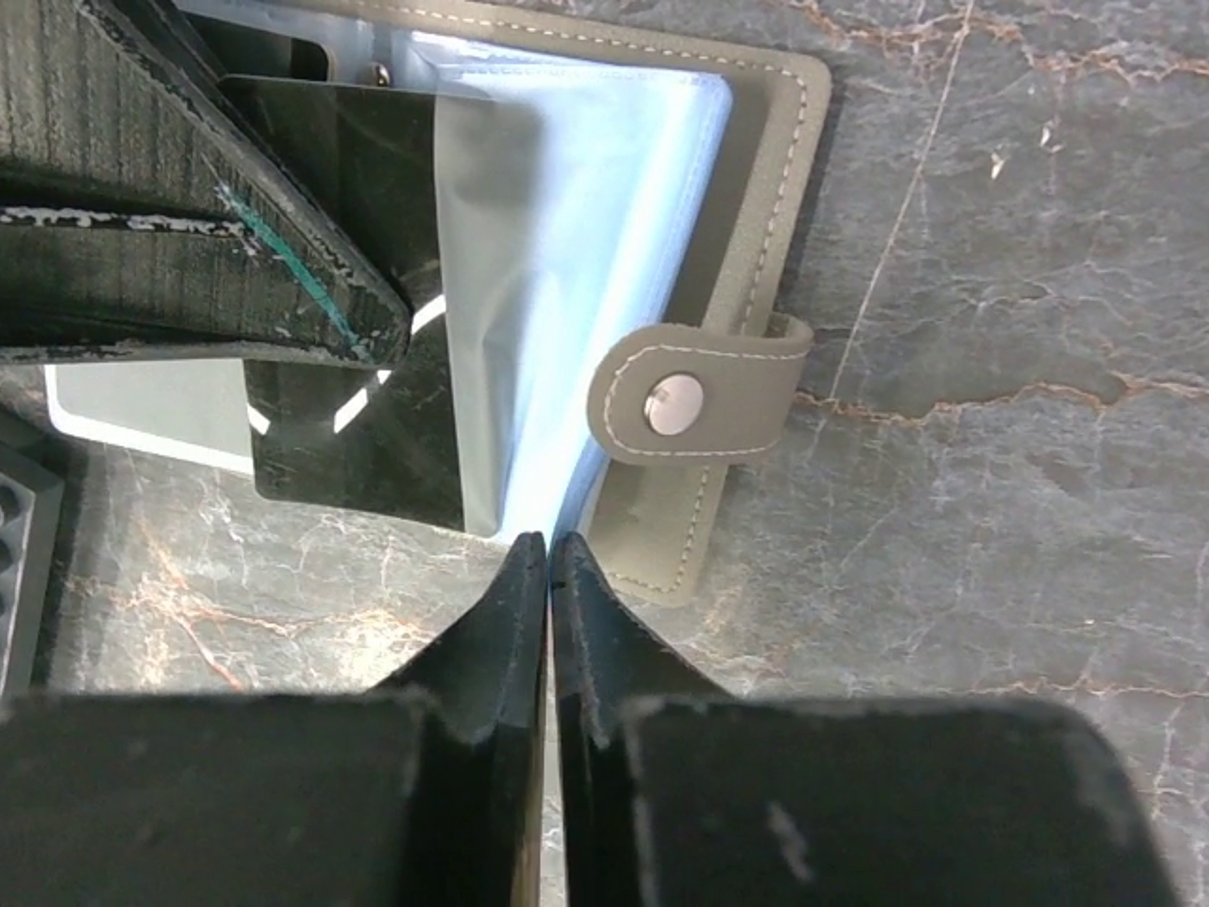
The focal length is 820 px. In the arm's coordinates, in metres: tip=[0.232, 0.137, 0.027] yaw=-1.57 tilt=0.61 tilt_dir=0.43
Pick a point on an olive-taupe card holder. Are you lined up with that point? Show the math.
Olive-taupe card holder: at (726, 344)
Going straight down, the gripper lands at: (569, 520)
Offset right in the picture: about 0.029 m
Offset up in the picture: about 0.041 m
Picture right, in the arm's axes = (cos(yaw), sin(yaw)) = (cos(-1.57), sin(-1.57)) = (0.001, -1.000)
Picture up, in the arm's axes = (-sin(yaw), cos(yaw)) = (1.000, 0.001)
Move = offset right * picture right + offset up * picture up = 0.029 * (0.001, -1.000) + 0.041 * (1.000, 0.001) = (0.041, -0.029) m
New position = tip + move = (0.232, 0.137) + (0.041, -0.029) = (0.273, 0.108) m
Distance to move = sqrt(0.041^2 + (-0.029)^2) = 0.050 m
Lined up (within 0.02 m)? 0.050 >= 0.02, so no
